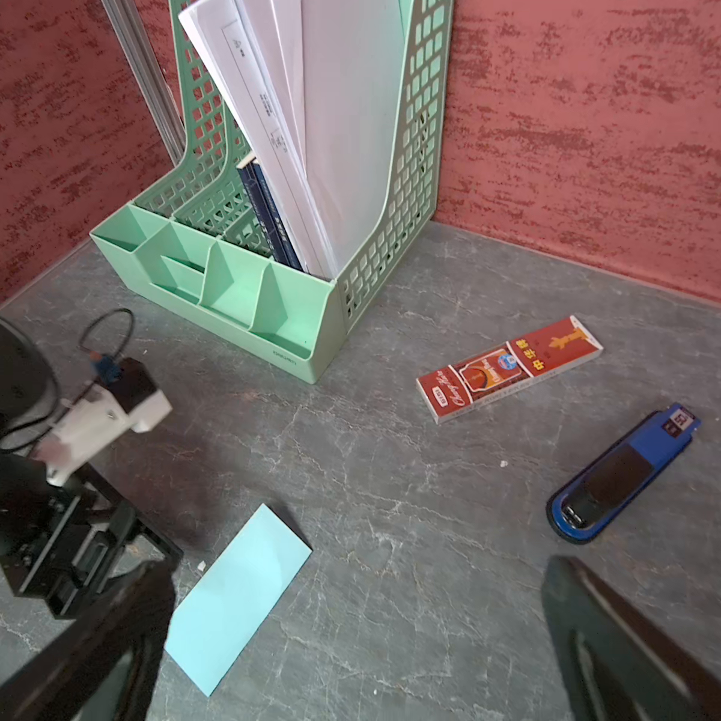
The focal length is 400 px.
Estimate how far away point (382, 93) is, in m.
0.44
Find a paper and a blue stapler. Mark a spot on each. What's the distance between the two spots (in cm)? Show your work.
Paper: pixel (239, 598), depth ≈ 33.6 cm
Blue stapler: pixel (625, 475), depth ≈ 31.1 cm
Offset in the image plane ≈ 32.1 cm
Depth offset = 33.6 - 31.1 = 2.5 cm
Straight-line distance = √(offset in the image plane² + depth offset²) = √(32.1² + 2.5²) = 32.2 cm
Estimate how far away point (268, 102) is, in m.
0.35
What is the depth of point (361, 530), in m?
0.36
